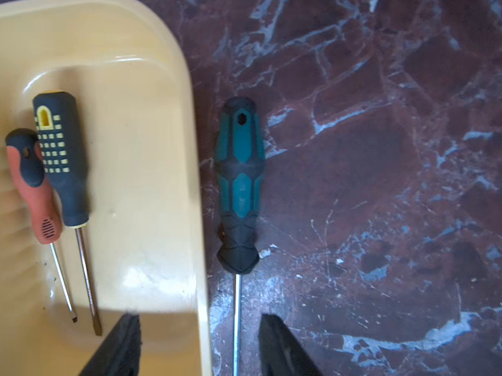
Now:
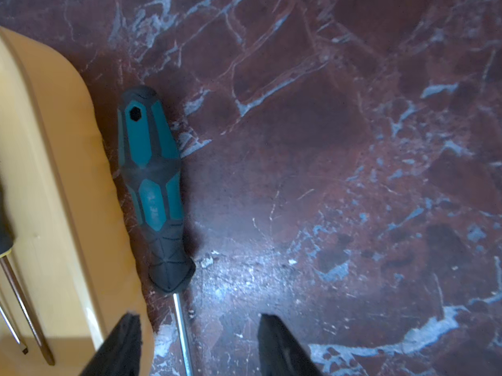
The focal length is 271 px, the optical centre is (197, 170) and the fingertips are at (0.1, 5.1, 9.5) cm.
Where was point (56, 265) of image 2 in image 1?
[124, 241]
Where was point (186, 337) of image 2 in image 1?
[238, 318]
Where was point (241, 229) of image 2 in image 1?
[299, 228]
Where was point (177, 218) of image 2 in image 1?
[256, 209]
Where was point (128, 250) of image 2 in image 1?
[202, 234]
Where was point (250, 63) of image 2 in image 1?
[330, 93]
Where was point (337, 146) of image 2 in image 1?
[391, 169]
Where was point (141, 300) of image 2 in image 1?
[204, 279]
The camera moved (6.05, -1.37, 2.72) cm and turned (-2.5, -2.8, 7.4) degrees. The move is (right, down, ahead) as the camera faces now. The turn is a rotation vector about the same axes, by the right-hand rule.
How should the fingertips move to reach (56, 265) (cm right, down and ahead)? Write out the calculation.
Same point in image 1: (124, 241)
Lens distortion: small
Corrected for the turn = (124, 241) rotated by (2.5, 2.8, -7.4) degrees = (147, 236)
Disparity in x = 147 − 56 = 91 px
Pixels from centre = 147 − 197 = -50 px
Depth = (focal length × move right − pixels from centre × move ahead) ÷ disparity = (271 × 6.05 − (-50) × 2.72) ÷ 91 = (1639.55 − (-136)) ÷ 91 = 1775.55 ÷ 91 = 19.5 cm
Right of the camera ≈ -10.1 cm
Down from the camera ≈ 6.4 cm
Offset = (right, down, depth) − fingertips = (-10.1, 6.4, 19.5) − (0.1, 5.1, 9.5) = (-10.2, 1.3, 10.0) cm
If I closed now, would that point be between the fingertips? no
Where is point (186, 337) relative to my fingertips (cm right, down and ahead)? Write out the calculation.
Same point in image 1: (238, 318)
Lens distortion: small
Corrected for the turn = (238, 318) rotated by (2.5, 2.8, -7.4) degrees = (268, 297)
Disparity in x = 268 − 186 = 82 px
Pixels from centre = 268 − 197 = 71 px
Depth = (focal length × move right − pixels from centre × move ahead) ÷ disparity = (271 × 6.05 − 71 × 2.72) ÷ 82 = (1639.55 − 193.12) ÷ 82 = 1446.43 ÷ 82 = 17.6 cm
Right of the camera ≈ -0.7 cm
Down from the camera ≈ 10.1 cm
Offset = (right, down, depth) − fingertips = (-0.7, 10.1, 17.6) − (0.1, 5.1, 9.5) = (-0.8, 5.0, 8.1) cm
If I closed now, would that point be between the fingertips? no
